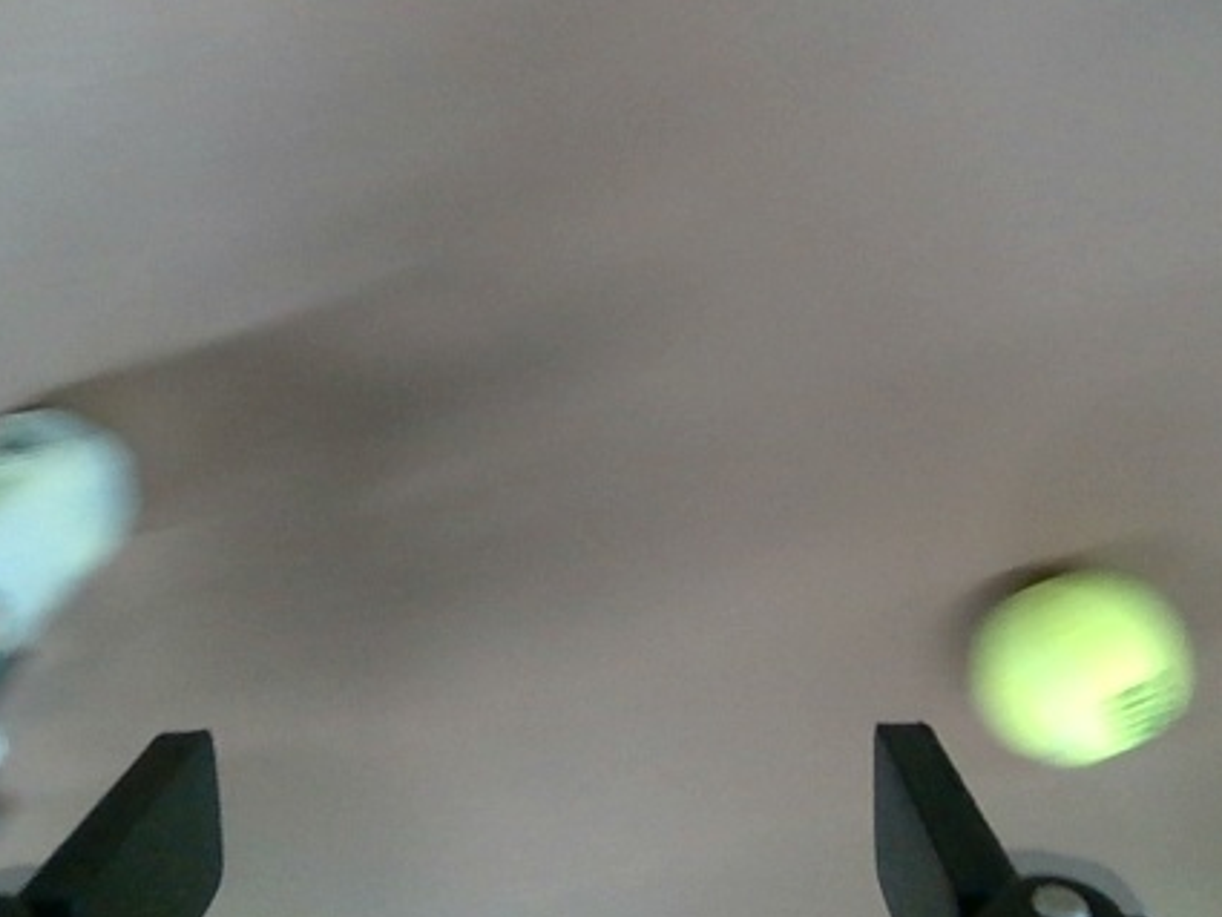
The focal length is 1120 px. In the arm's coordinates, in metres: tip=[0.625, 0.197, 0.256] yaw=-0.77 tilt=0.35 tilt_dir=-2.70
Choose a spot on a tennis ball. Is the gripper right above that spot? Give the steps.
Tennis ball: pixel (1079, 674)
Going straight down, the gripper lands at: (672, 205)
Error right in the picture ≈ 0.152 m
Error up in the picture ≈ -0.155 m
Picture right, in the arm's axes = (cos(yaw), sin(yaw)) = (cos(-0.77), sin(-0.77)) = (0.718, -0.696)
Picture up, in the arm's axes = (-sin(yaw), cos(yaw)) = (0.696, 0.718)
Move = error right × picture right + error up × picture up = 0.152 × (0.718, -0.696) + (-0.155) × (0.696, 0.718) = (0.001, -0.217) m
New position = tip + move = (0.625, 0.197) + (0.001, -0.217) = (0.626, -0.020) m
Distance to move = √(0.001² + (-0.217)²) = 0.217 m
Lined up (within 0.02 m)? 0.217 ≥ 0.02, so no
